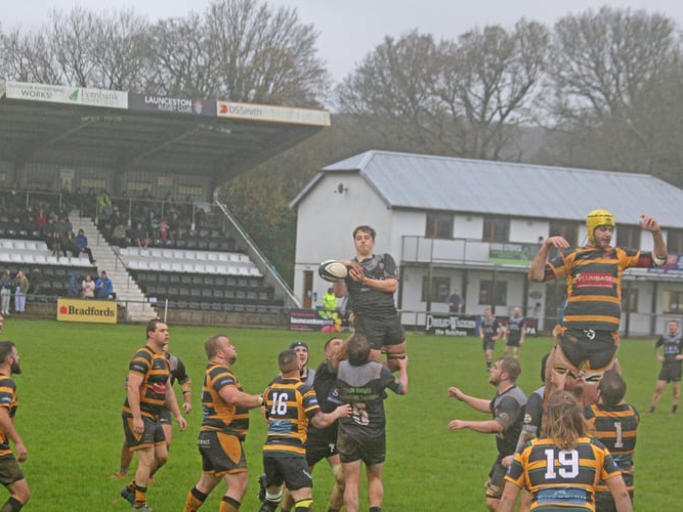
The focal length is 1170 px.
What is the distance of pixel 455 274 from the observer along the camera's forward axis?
55.7 metres

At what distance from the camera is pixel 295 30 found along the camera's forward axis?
6572cm

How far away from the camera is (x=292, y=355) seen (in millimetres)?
10354

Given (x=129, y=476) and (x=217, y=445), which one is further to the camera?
(x=129, y=476)

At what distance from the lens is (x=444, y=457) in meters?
16.2

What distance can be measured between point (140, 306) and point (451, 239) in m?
16.5

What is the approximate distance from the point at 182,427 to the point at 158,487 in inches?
46.2

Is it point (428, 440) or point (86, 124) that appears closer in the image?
point (428, 440)

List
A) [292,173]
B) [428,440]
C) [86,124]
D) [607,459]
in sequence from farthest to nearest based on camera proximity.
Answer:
[292,173] → [86,124] → [428,440] → [607,459]

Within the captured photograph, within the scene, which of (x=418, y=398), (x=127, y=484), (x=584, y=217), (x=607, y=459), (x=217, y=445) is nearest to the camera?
(x=607, y=459)

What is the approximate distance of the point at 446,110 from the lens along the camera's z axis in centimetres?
7028

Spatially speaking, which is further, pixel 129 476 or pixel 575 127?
pixel 575 127

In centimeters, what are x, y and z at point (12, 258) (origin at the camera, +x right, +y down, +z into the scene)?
(-1310, 10, 4651)

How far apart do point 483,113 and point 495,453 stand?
5478cm

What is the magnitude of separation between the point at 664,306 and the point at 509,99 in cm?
1693

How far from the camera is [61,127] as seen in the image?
4953cm

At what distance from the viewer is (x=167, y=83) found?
6285 cm

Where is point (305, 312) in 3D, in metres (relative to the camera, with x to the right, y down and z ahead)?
(-1.40, 2.22, 45.83)

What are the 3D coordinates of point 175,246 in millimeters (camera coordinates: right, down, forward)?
(-7374, -432, 51999)

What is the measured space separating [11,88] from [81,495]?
32.8 metres

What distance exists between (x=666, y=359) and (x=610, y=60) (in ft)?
162

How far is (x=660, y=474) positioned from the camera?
51.1 feet

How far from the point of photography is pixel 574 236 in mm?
57911
